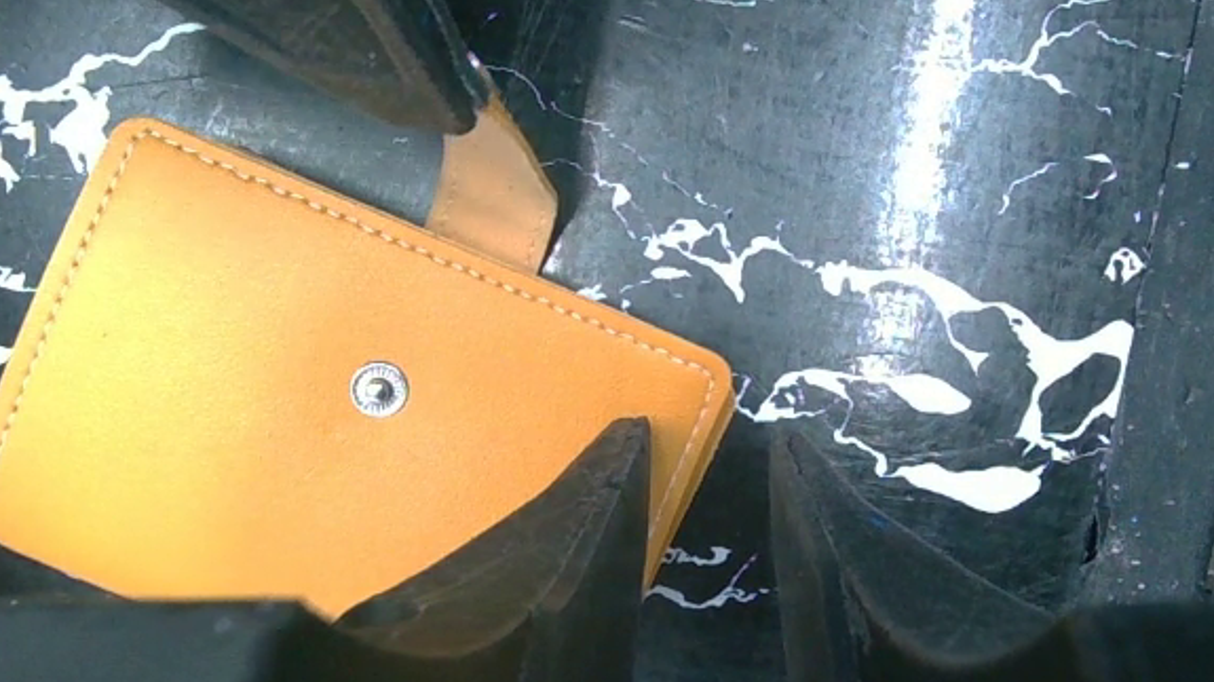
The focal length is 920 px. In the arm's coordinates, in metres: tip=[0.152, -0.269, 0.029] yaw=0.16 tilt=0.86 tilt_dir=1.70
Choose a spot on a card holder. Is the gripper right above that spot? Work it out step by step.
Card holder: at (262, 393)
Spot straight below the gripper: (705, 444)
Offset right in the image: about -0.069 m
Offset up in the image: about 0.009 m
Image right, in the arm's axes = (cos(yaw), sin(yaw)) = (cos(0.16), sin(0.16)) = (0.987, 0.159)
Image up, in the arm's axes = (-sin(yaw), cos(yaw)) = (-0.159, 0.987)
Move = offset right * image right + offset up * image up = -0.069 * (0.987, 0.159) + 0.009 * (-0.159, 0.987) = (-0.070, -0.002) m
Goal = tip + move = (0.152, -0.269) + (-0.070, -0.002) = (0.082, -0.271) m
Length of the move = sqrt((-0.070)^2 + (-0.002)^2) = 0.070 m
Lined up (within 0.02 m)? 0.070 >= 0.02, so no
